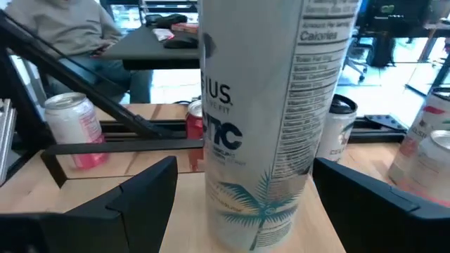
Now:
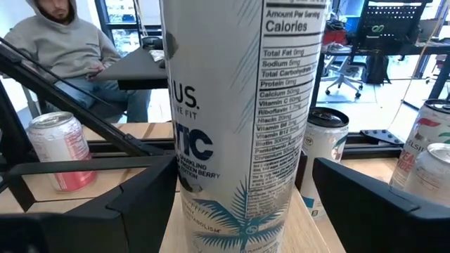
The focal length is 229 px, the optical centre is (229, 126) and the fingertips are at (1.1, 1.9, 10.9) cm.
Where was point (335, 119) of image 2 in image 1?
[343, 105]
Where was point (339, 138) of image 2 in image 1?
[347, 124]
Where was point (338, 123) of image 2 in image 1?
[347, 109]
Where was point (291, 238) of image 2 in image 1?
[303, 218]
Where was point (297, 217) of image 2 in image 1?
[309, 201]
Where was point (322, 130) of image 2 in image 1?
[330, 116]
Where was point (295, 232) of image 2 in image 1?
[307, 213]
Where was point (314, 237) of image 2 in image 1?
[324, 218]
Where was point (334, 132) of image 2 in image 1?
[342, 118]
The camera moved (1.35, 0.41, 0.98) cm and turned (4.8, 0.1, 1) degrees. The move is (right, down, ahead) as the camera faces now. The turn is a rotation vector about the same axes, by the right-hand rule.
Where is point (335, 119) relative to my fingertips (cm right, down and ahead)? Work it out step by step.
In image 1: (343, 105)
Lens distortion: small
Without the rotation = (343, 105) rotated by (-4.8, -0.1, -1) degrees = (342, 122)
Disparity in x = 342 − 335 = 7 px, too small to triangulate
Depth ≈ 28.3 cm
Right of the camera = (x − centre x) × depth ÷ focal length = (335 − 229) × 28.3 ÷ 229 = 13.1 cm
Down from the camera = (y − centre y) × depth ÷ focal length = (119 − 126) × 28.3 ÷ 229 = -0.9 cm
Offset = (right, down, depth) − fingertips = (13.1, -0.9, 28.3) − (1.1, 1.9, 10.9) = (12.0, -2.8, 17.4) cm
Between the fingers? no
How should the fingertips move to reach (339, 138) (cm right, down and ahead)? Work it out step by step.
In image 1: (347, 124)
Lens distortion: small
Without the rotation = (347, 124) rotated by (-4.8, -0.1, -1) degrees = (347, 141)
Disparity in x = 347 − 339 = 8 px, too small to triangulate
Depth ≈ 27.1 cm
Right of the camera = (x − centre x) × depth ÷ focal length = (339 − 229) × 27.1 ÷ 229 = 13.0 cm
Down from the camera = (y − centre y) × depth ÷ focal length = (138 − 126) × 27.1 ÷ 229 = 1.4 cm
Offset = (right, down, depth) − fingertips = (13.0, 1.4, 27.1) − (1.1, 1.9, 10.9) = (11.9, -0.5, 16.2) cm
Between the fingers? no
